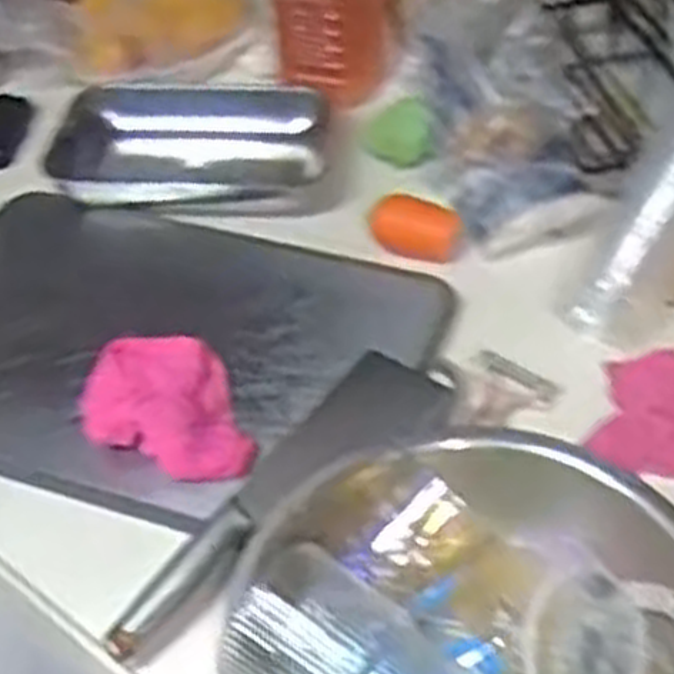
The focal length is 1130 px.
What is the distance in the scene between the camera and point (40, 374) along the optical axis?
2.885ft

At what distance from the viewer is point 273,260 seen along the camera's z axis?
991 millimetres

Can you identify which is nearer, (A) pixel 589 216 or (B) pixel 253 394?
(B) pixel 253 394

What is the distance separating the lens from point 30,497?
81.2 centimetres

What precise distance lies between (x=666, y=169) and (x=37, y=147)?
0.600 m

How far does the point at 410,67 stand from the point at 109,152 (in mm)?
323

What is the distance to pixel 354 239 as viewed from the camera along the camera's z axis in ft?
3.312

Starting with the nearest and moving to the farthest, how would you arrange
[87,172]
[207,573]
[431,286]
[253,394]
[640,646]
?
1. [640,646]
2. [207,573]
3. [253,394]
4. [431,286]
5. [87,172]

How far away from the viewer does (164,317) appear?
3.019 ft

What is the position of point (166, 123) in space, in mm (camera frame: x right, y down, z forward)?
(-166, -206, 1106)

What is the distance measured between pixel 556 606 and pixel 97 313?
494 millimetres

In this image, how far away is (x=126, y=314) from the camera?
0.919m

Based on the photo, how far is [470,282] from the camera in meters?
0.979

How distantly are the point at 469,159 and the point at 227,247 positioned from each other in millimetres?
230

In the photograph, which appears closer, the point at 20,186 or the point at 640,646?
the point at 640,646

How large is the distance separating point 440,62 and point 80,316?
15.70 inches

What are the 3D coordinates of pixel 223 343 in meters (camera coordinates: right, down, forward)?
(-0.091, 0.006, 0.901)

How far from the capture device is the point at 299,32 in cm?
118.1

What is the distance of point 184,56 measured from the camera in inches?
48.12

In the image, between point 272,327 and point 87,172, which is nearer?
point 272,327

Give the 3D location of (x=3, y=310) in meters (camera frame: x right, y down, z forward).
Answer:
(-0.284, -0.022, 0.960)

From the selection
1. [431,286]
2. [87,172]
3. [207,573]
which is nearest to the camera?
[207,573]

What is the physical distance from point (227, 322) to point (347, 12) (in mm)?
421
